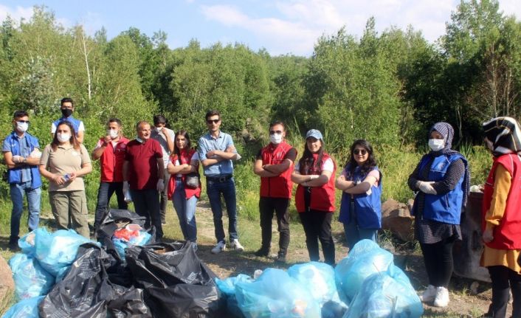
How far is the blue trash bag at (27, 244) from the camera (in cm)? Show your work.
Edges: (31, 231), (31, 255)
Real span ≈ 22.3 cm
Span in pixels = 255 - 231 = 24 px
Focal length ≈ 460 px
Depth = focal length * real span / span in pixels = 460 * 22.3 / 24 = 427.4 cm
